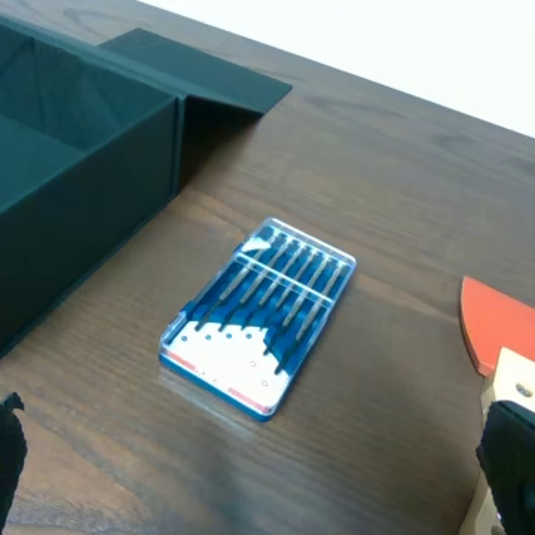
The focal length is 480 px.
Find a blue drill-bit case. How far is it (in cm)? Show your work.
Position in the image: (241, 335)
Edges: (210, 283), (313, 343)
Span in the image = √((313 - 210)² + (343 - 283)²) = 119 px
Physical span ≈ 7.0 cm
Distance from the camera = focal length × physical span / span in the image = 480 × 7.0 / 119 = 28.2 cm
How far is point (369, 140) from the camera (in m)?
0.465
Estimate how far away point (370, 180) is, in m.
0.417
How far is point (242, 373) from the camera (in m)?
0.257
